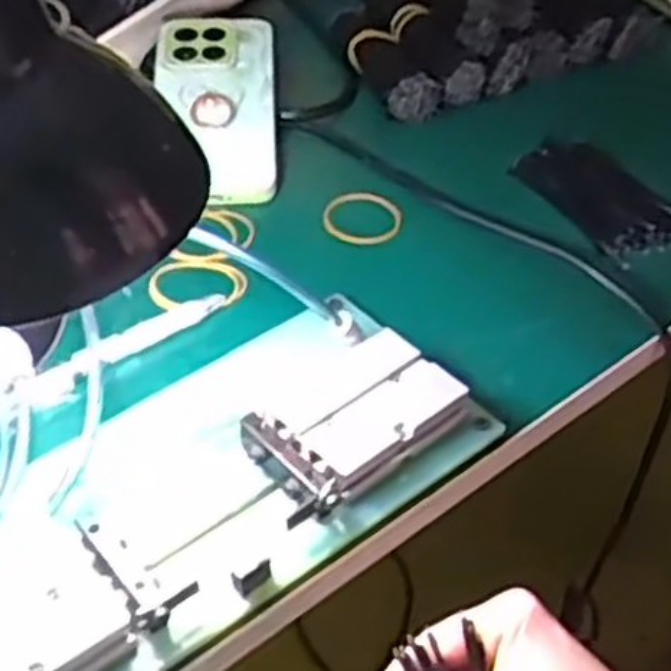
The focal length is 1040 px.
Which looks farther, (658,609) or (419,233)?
(658,609)

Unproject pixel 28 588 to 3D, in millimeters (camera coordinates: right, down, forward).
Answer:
(-117, 96, 391)

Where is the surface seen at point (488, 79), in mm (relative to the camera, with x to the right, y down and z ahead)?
(98, -163, 676)

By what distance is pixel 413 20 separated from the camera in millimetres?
679

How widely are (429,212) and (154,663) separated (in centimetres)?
31.0

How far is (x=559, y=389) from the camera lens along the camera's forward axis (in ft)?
1.64

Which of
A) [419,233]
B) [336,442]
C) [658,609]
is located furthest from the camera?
[658,609]

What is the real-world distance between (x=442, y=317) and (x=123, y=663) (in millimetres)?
242

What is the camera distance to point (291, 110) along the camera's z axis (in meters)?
0.66

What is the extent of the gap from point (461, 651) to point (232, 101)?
14.51 inches

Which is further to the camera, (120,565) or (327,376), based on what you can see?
(327,376)

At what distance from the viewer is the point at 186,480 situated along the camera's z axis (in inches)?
17.72

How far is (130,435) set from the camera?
0.46 meters

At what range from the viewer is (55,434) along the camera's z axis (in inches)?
19.21

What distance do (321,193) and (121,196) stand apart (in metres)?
0.28

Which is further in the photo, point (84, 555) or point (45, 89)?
point (84, 555)

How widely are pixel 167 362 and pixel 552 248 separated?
214 millimetres

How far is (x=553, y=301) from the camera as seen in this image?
534 mm

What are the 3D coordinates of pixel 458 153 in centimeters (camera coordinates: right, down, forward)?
(7.6, -11.2, 65.0)

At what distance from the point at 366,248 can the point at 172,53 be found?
197mm

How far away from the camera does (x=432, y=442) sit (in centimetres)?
46.0

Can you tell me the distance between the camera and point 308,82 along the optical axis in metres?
0.68

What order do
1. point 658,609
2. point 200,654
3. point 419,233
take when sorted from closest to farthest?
1. point 200,654
2. point 419,233
3. point 658,609
